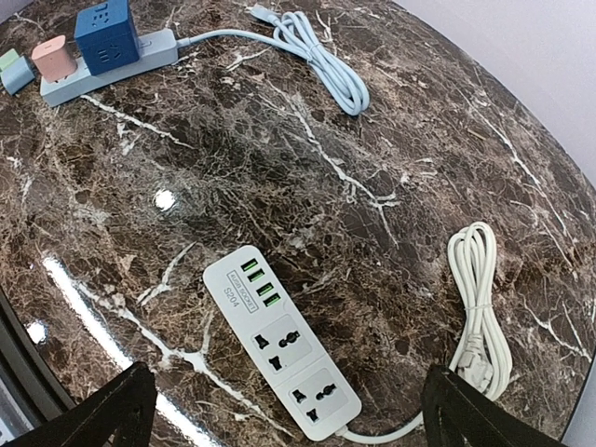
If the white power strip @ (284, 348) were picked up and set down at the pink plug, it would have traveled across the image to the left.
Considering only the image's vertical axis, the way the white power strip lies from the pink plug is down.
